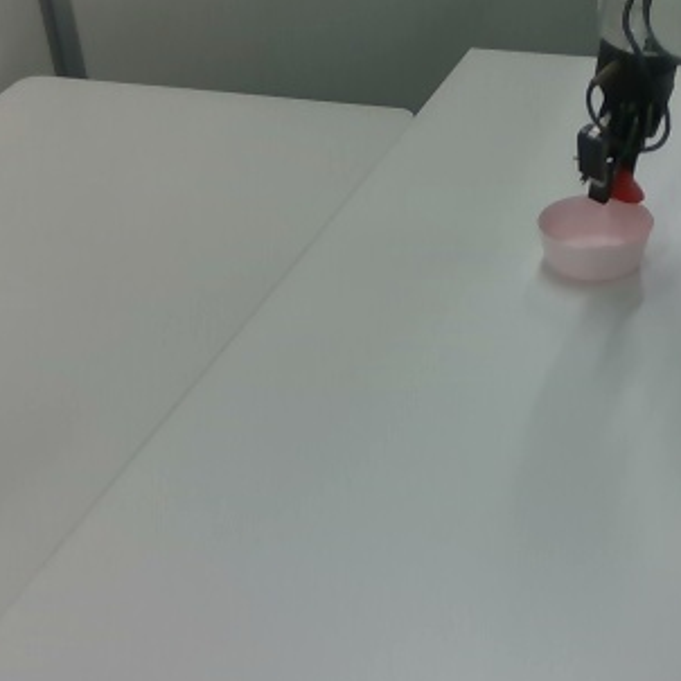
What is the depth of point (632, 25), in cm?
122.0
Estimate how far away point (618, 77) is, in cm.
127.0
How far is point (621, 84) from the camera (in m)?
1.27
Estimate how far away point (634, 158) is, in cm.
138.8
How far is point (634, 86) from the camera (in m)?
1.27
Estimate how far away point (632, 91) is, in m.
1.27
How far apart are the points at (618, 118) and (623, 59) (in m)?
0.06
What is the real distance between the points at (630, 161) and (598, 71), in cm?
13.1
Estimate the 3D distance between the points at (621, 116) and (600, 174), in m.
0.06
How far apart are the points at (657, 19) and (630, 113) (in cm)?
21.3
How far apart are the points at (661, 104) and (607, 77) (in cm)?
11.1
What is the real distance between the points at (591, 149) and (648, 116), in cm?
7.1
